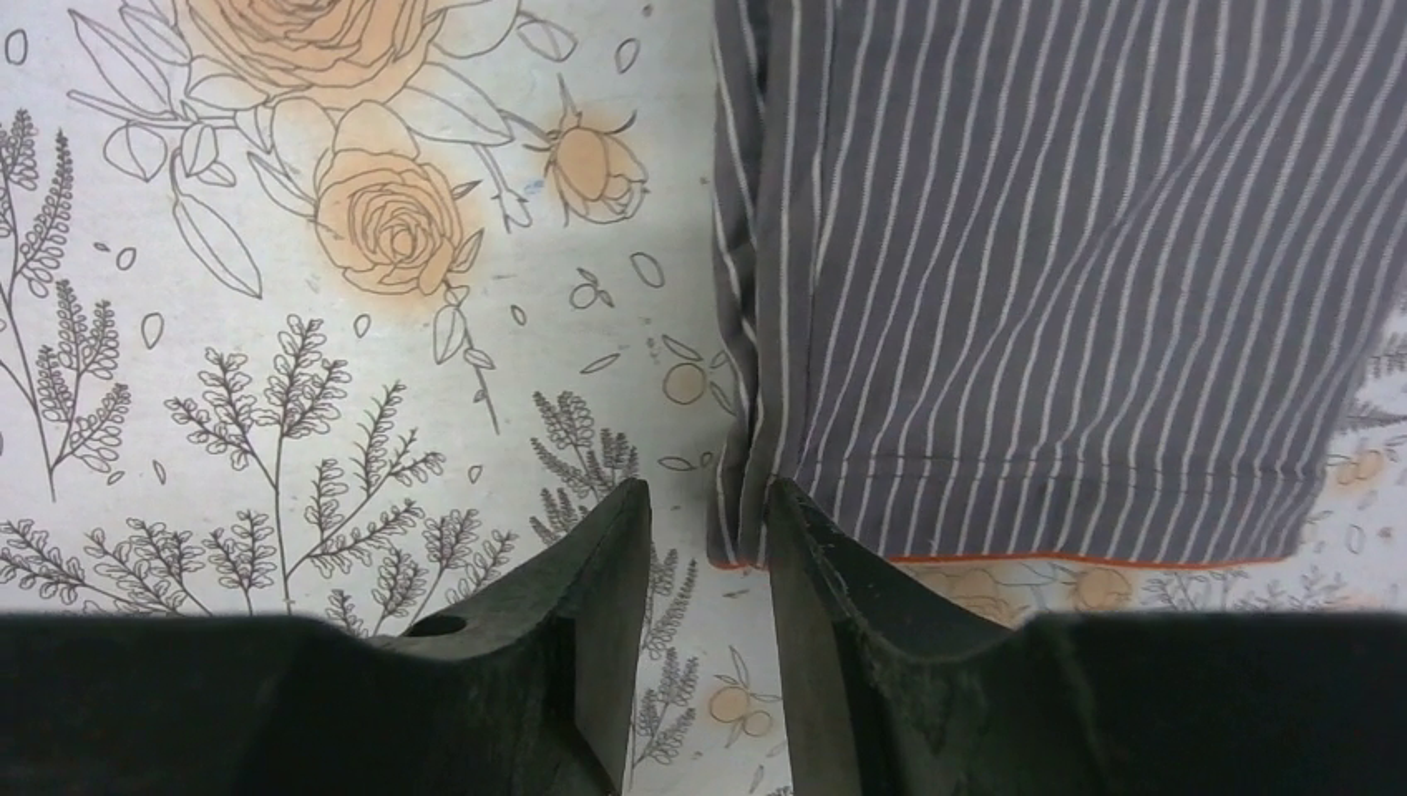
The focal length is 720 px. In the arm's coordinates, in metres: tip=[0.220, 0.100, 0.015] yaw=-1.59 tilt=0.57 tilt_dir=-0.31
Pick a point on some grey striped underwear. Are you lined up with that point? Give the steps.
Grey striped underwear: pixel (1062, 194)
Going straight down, the gripper lands at: (696, 467)
Error right in the image: about 0.082 m
Error up in the image: about 0.058 m
Image right, in the arm's axes = (cos(yaw), sin(yaw)) = (cos(-1.59), sin(-1.59)) = (-0.019, -1.000)
Image up, in the arm's axes = (-sin(yaw), cos(yaw)) = (1.000, -0.019)
Move = error right * image right + error up * image up = 0.082 * (-0.019, -1.000) + 0.058 * (1.000, -0.019) = (0.056, -0.083) m
Goal = tip + move = (0.220, 0.100) + (0.056, -0.083) = (0.276, 0.017) m
Length of the move = sqrt(0.056^2 + (-0.083)^2) = 0.100 m
Lined up (within 0.02 m)? 0.100 >= 0.02, so no
